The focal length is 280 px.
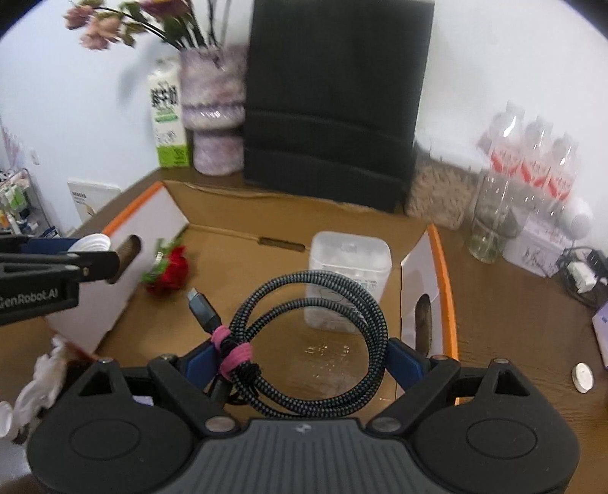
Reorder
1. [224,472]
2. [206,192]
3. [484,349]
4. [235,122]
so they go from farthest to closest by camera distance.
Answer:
[235,122] > [206,192] > [484,349] > [224,472]

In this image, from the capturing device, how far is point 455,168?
33.5 cm

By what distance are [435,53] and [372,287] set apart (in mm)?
400

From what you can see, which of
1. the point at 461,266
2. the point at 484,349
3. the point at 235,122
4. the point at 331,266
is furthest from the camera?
the point at 235,122

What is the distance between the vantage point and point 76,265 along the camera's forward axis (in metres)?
0.109

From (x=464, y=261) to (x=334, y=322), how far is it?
9.10 inches

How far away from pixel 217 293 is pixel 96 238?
0.476ft

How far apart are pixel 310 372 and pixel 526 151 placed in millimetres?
459

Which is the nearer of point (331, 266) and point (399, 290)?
point (331, 266)

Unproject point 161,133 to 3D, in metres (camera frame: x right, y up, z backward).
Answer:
(-0.285, 0.281, -0.460)

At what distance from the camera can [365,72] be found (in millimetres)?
292

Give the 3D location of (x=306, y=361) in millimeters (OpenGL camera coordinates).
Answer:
(2, -77, -241)

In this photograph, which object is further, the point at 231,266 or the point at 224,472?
the point at 231,266

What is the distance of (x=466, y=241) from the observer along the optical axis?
0.382 m

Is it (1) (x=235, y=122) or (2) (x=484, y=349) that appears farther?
(1) (x=235, y=122)

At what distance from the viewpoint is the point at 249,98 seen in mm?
366

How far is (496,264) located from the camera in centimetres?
35.5

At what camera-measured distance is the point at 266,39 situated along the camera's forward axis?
0.972ft

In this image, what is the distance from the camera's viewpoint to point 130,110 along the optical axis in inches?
21.83

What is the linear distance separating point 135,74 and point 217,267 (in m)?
0.609

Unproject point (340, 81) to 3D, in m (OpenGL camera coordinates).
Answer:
(0.048, 0.258, -0.313)

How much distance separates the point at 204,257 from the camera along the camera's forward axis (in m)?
0.325

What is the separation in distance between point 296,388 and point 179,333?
12.3 centimetres
